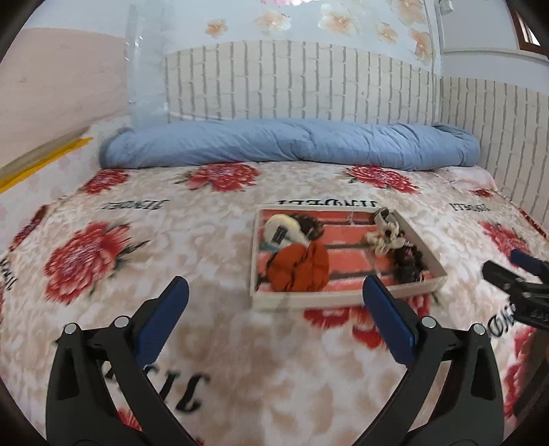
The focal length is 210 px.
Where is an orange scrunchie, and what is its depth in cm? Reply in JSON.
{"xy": [296, 268], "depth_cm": 27.7}
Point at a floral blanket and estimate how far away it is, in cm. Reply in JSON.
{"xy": [241, 375], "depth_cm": 18.8}
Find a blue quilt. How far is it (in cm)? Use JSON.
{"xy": [184, 143], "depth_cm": 78.2}
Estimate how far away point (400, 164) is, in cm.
80.5
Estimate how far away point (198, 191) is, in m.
0.59
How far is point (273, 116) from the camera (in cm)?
113.3
